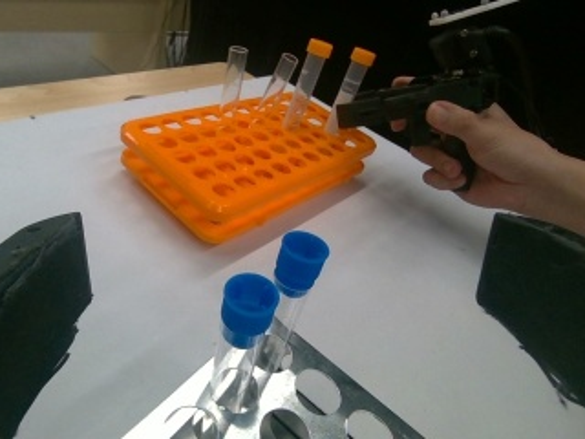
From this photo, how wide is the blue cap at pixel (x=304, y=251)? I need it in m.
0.015 m
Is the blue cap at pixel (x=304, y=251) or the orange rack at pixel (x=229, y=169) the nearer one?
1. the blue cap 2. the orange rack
1. the blue cap
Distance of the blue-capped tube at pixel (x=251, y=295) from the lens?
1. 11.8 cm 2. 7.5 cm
1. 11.8 cm
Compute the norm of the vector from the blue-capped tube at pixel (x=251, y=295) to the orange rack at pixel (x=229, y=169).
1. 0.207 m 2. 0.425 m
1. 0.207 m
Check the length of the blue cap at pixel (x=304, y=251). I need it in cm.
2.2 cm
